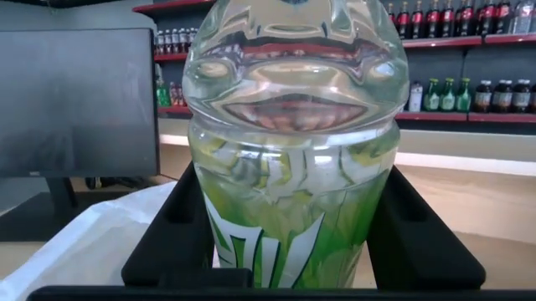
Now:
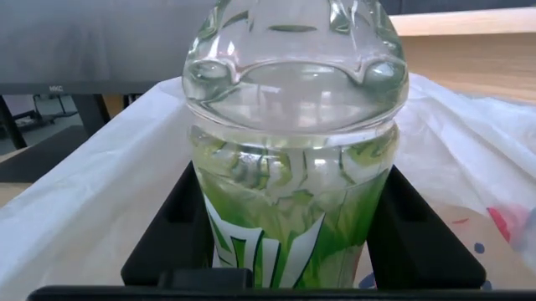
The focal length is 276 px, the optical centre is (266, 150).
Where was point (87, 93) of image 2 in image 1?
[57, 176]
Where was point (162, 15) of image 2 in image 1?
[112, 131]
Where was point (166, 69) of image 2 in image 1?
[113, 164]
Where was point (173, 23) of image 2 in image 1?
[119, 136]
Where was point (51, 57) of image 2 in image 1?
[33, 154]
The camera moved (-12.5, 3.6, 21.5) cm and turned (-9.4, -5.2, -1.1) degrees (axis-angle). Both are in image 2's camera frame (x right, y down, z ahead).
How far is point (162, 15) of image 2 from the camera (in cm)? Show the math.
Match in image 1: (112, 131)
Lens distortion: small
With the camera's turn undone = (112, 131) rotated by (9.4, 5.2, 1.1) degrees = (141, 84)
Disparity in y = 84 - 15 = 69 px
Pixels from centre = 84 - 150 = -66 px
Depth = (focal length · move down - pixels from centre · move ahead) / disparity = (276 · 3.6 - (-66) · 21.5) / 69 = (993.6 - (-1419)) / 69 = 2412.6 / 69 = 35.0 cm
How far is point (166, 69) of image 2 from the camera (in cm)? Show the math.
Match in image 1: (113, 164)
Lens distortion: small
With the camera's turn undone = (113, 164) rotated by (9.4, 5.2, 1.1) degrees = (144, 116)
Disparity in y = 116 - 69 = 47 px
Pixels from centre = 116 - 150 = -34 px
Depth = (focal length · move down - pixels from centre · move ahead) / disparity = (276 · 3.6 - (-34) · 21.5) / 47 = (993.6 - (-731)) / 47 = 1724.6 / 47 = 36.7 cm
